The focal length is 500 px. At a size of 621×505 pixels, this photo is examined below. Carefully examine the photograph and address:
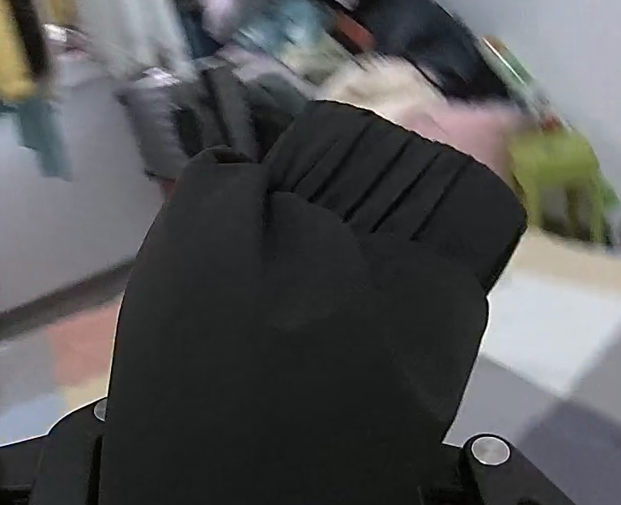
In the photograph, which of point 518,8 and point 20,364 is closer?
point 20,364

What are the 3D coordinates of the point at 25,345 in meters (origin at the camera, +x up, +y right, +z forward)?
(-0.164, -0.450, 0.701)

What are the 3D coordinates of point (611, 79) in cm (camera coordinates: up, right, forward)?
(45.7, 91.4, 121.0)

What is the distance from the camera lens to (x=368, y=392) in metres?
0.069

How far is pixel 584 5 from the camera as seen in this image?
115.8 cm

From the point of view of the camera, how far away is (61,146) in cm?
136.4

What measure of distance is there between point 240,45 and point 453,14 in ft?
2.647

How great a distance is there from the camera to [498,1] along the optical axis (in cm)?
138.4

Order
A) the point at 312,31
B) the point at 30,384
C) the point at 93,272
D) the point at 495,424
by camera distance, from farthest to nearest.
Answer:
the point at 93,272 → the point at 312,31 → the point at 30,384 → the point at 495,424

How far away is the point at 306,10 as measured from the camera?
1602 millimetres

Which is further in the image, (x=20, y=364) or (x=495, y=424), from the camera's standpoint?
(x=20, y=364)

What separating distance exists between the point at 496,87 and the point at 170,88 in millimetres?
1045

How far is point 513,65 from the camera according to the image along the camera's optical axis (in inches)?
56.66

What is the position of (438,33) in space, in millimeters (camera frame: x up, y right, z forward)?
(686, 439, 1469)

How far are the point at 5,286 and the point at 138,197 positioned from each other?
0.707 m

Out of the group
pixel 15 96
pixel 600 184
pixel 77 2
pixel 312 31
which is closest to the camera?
pixel 15 96

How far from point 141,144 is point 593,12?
5.722 feet

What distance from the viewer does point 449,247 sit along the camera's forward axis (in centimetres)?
9.1

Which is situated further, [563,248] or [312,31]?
[312,31]

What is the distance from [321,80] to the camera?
1.622 m

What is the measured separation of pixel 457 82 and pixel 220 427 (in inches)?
61.25

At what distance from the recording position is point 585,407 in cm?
42.4

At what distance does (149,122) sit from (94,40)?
1.997 ft
